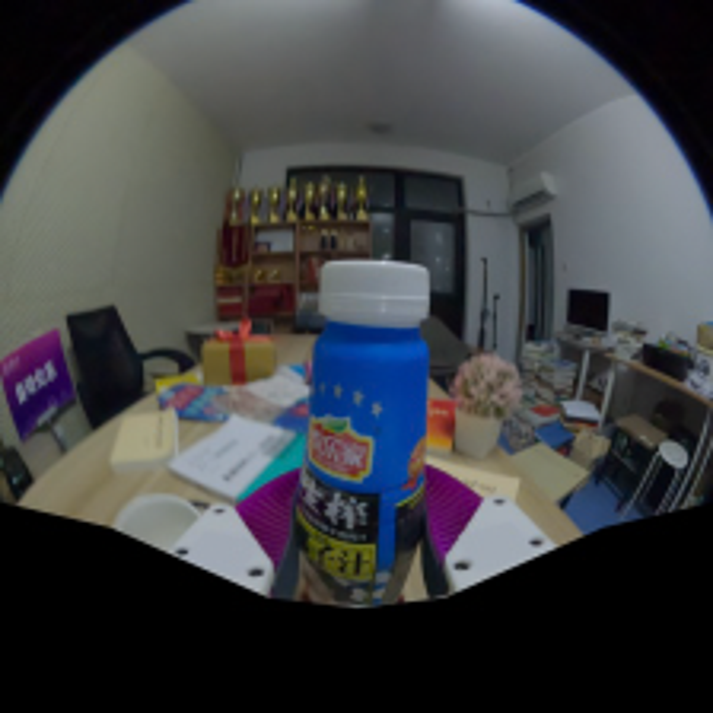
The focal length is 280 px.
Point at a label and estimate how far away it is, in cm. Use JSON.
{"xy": [345, 510], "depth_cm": 8.2}
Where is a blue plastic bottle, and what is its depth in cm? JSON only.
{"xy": [364, 431], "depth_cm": 8.0}
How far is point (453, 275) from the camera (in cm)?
341.7
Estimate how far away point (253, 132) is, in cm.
225.2
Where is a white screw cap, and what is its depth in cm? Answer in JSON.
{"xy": [374, 294], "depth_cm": 7.7}
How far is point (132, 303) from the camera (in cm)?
151.3
